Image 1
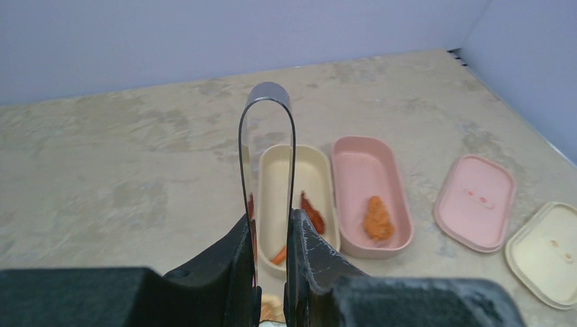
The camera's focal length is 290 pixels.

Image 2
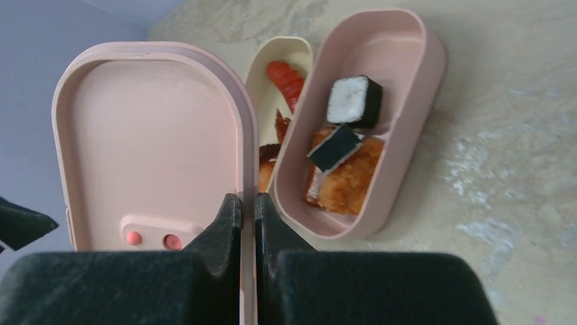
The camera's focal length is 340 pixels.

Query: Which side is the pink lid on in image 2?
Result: left
